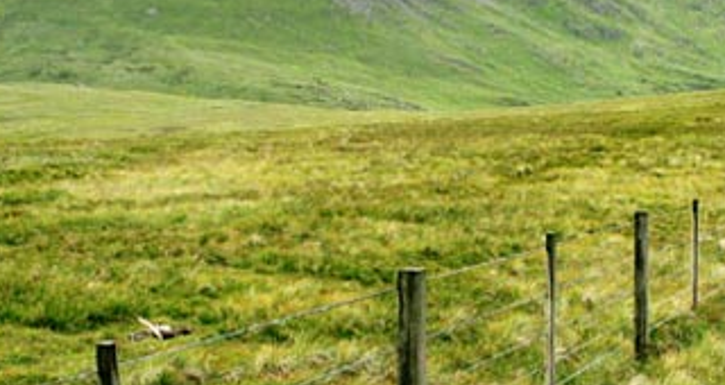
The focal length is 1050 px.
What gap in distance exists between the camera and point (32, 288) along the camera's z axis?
2069 cm

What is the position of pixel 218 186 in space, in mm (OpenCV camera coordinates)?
(-5442, -215, 40088)

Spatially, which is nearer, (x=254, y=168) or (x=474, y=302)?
(x=474, y=302)

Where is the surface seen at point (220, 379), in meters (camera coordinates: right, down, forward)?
(-1.97, 2.61, 14.75)

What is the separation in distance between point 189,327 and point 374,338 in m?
3.60

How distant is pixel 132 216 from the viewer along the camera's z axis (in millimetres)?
31118

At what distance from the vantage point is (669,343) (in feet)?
50.9

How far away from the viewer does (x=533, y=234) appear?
2781 cm

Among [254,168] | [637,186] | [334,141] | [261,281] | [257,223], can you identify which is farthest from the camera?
[334,141]

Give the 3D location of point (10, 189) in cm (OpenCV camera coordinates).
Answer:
(-1238, -12, 3757)

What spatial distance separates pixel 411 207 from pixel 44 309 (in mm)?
15064

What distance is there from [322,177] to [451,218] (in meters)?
13.4

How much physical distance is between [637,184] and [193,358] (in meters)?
27.1

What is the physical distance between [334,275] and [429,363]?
8681 mm

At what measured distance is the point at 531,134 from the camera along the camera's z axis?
6663cm

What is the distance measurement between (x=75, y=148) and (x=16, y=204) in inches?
1051

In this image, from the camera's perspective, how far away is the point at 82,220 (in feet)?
99.3

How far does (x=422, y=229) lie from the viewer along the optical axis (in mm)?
28337

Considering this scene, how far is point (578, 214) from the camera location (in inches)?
1248

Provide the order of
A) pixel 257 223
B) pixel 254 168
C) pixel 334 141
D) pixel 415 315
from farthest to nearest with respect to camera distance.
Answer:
1. pixel 334 141
2. pixel 254 168
3. pixel 257 223
4. pixel 415 315

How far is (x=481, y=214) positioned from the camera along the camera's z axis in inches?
1239

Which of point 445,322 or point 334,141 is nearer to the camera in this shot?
point 445,322

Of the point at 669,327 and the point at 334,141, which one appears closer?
the point at 669,327
